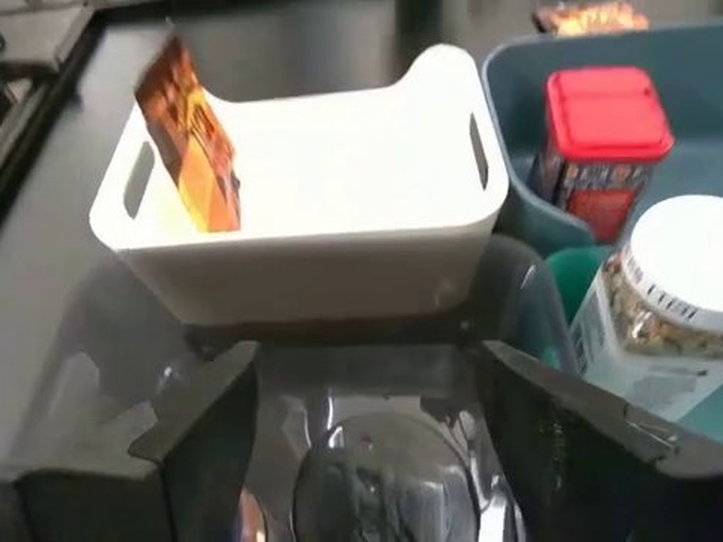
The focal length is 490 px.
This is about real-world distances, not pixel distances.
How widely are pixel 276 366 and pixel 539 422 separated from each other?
0.20 m

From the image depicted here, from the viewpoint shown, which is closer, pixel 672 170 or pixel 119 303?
pixel 119 303

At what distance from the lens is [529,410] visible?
8.5cm

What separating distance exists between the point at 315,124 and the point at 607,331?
214mm

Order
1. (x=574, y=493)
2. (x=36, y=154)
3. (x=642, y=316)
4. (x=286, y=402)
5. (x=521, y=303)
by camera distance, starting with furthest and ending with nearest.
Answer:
(x=36, y=154)
(x=286, y=402)
(x=521, y=303)
(x=642, y=316)
(x=574, y=493)

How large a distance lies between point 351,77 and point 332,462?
0.32m

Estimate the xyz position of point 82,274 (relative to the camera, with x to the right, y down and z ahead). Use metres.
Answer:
(-0.189, 0.002, 0.315)

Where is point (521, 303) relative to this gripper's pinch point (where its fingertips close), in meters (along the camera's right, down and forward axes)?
(0.064, -0.007, 0.098)

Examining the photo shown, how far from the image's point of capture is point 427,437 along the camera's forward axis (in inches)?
9.29

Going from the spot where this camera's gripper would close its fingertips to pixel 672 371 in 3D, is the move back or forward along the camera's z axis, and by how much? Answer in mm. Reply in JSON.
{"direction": "forward", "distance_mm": 67}

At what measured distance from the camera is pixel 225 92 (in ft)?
1.40

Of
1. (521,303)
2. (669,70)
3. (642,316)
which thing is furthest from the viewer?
(669,70)

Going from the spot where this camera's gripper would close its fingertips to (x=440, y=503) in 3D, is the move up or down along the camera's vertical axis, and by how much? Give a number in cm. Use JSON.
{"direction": "down", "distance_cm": 8.3}

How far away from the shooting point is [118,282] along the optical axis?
0.22m

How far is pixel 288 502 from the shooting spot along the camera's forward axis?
0.720 feet

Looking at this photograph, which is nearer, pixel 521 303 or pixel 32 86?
pixel 521 303

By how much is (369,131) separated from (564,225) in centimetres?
15.1

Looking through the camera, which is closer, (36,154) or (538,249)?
(538,249)

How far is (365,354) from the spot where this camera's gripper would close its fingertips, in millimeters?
156

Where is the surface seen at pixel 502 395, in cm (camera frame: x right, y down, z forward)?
(2.7, 2.4, 9.5)

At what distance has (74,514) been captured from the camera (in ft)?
0.13

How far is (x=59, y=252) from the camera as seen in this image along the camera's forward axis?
0.33 m

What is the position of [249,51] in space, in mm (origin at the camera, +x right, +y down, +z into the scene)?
(-109, -212, 465)

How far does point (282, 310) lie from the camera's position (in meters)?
0.26

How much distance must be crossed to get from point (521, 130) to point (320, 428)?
8.93 inches

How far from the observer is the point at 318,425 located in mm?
241

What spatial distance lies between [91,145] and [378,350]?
312 millimetres
